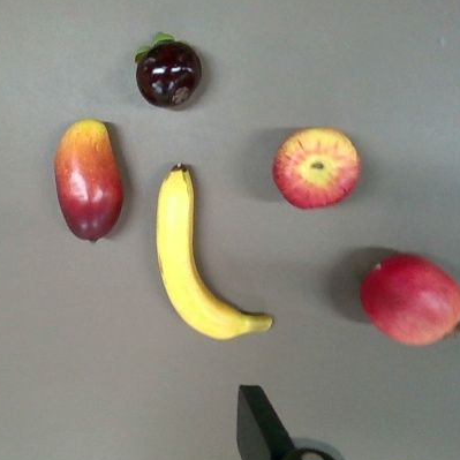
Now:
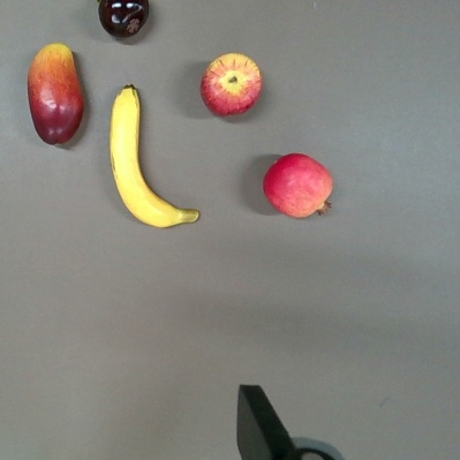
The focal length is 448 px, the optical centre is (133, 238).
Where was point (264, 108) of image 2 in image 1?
[363, 188]
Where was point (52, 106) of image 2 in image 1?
[83, 199]
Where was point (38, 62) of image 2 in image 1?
[65, 147]
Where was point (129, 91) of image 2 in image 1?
[179, 175]
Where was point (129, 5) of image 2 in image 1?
[175, 69]
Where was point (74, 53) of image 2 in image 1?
[110, 126]
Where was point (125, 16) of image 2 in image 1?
[169, 83]
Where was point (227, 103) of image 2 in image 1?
[309, 197]
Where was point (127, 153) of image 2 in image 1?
[178, 253]
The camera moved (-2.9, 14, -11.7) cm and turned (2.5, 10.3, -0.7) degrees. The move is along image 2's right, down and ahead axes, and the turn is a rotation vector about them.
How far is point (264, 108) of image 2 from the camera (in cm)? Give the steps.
Match in image 1: (363, 188)
Lens distortion: small
Without the rotation = (363, 188) rotated by (-2.5, -10.3, 0.7) degrees = (269, 213)
Shift in y = 213 - 108 = 105 px
Pixels from centre = 213 - 238 = -25 px
Depth = (focal length * move down - pixels from centre * move ahead) / shift = (448 * 14 - (-25) * (-11.7)) / 105 = (6272 - 292.5) / 105 = 5979.5 / 105 = 56.9 cm
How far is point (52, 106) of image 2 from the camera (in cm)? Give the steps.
Match in image 1: (83, 199)
Lens distortion: small
Without the rotation = (83, 199) rotated by (-2.5, -10.3, 0.7) degrees = (0, 216)
Shift in y = 216 - 106 = 110 px
Pixels from centre = 216 - 238 = -22 px
Depth = (focal length * move down - pixels from centre * move ahead) / shift = (448 * 14 - (-22) * (-11.7)) / 110 = (6272 - 257.4) / 110 = 6014.6 / 110 = 54.7 cm
